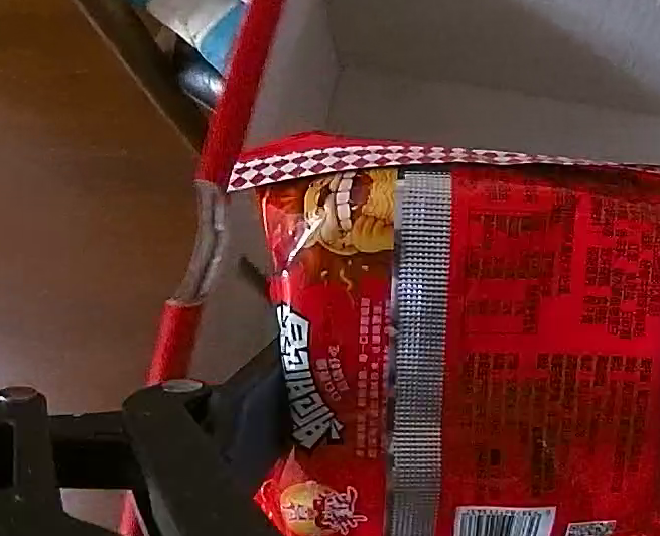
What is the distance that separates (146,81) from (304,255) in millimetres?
558

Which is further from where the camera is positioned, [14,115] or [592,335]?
[14,115]

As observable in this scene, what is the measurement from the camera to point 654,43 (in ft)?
0.705

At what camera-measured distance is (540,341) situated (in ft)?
0.364

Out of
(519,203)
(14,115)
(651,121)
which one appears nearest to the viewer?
(519,203)

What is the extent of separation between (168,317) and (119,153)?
0.974 meters

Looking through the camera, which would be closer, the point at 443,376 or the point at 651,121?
the point at 443,376

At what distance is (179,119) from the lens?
704 millimetres

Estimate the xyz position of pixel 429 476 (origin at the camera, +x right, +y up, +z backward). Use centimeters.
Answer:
(1.5, -3.3, -11.4)

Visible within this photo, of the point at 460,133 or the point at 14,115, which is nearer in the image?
the point at 460,133

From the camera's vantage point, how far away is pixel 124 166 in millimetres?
1068

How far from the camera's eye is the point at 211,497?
79 millimetres

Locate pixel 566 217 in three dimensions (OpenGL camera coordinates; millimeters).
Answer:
(36, 7, -110)

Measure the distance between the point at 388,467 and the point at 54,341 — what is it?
0.999m

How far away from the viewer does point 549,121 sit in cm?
25.9

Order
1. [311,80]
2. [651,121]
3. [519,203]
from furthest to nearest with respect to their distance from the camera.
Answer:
[651,121] → [311,80] → [519,203]

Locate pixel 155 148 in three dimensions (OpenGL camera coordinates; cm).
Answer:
(-25.6, 16.5, -106.7)

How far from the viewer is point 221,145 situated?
0.164 metres

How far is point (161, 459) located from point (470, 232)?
0.182 ft

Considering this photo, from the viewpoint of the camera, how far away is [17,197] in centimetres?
108.3

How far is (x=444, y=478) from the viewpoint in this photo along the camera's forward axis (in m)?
0.114

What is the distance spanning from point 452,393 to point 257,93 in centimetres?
9.0

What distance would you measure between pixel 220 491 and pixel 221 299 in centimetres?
9.8
